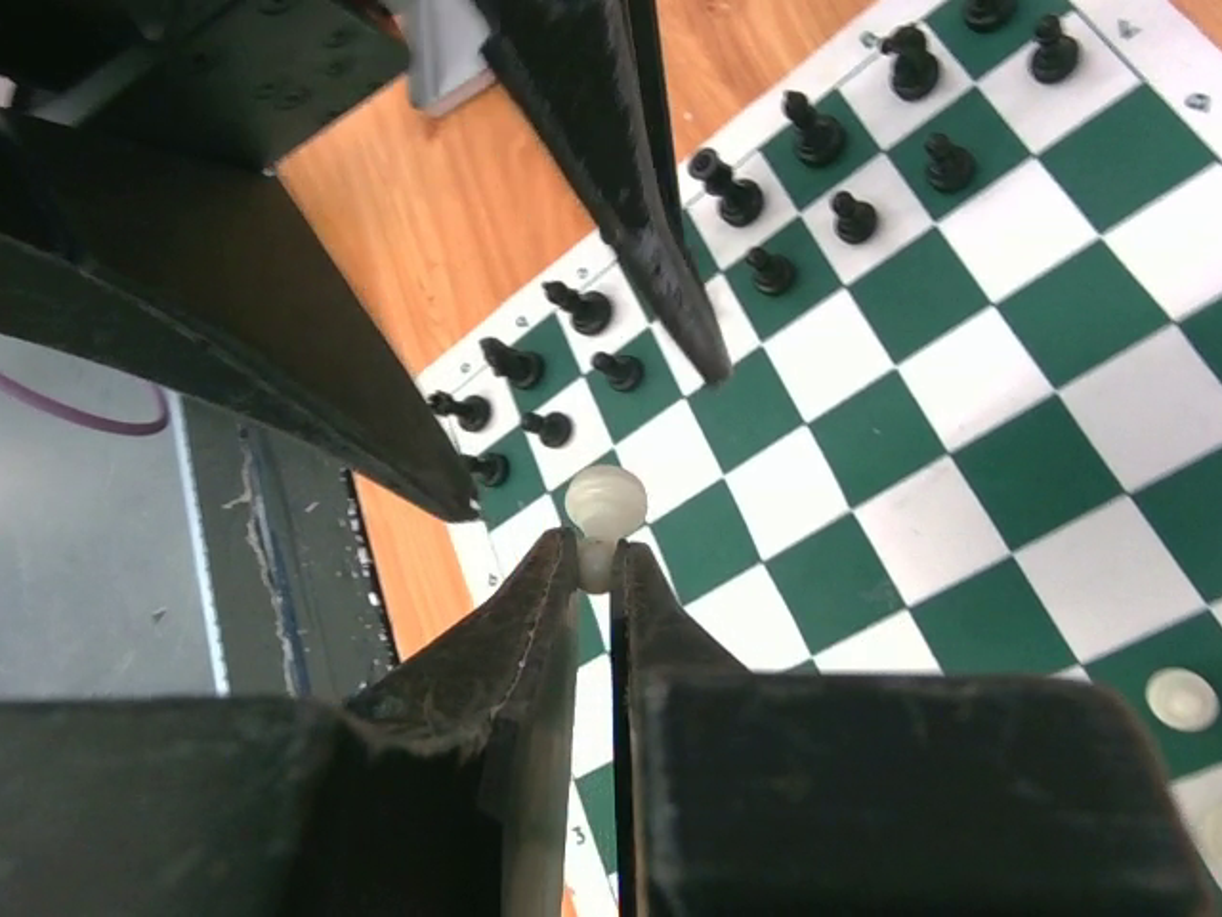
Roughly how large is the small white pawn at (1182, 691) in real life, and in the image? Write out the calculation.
True size ≈ 1.6 cm
Edges: (1182, 669), (1182, 730)
Size in pixels = 730 − 669 = 61 px
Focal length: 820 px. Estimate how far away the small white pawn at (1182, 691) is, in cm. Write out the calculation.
Depth = focal length × true size / size in pixels = 820 × 1.6 / 61 = 21.5 cm
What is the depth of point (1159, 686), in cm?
22.7
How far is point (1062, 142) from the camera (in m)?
0.270
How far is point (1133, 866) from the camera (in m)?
0.030
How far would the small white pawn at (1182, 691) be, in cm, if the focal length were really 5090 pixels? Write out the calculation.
Depth = focal length × true size / size in pixels = 5090 × 1.6 / 61 = 133.5 cm
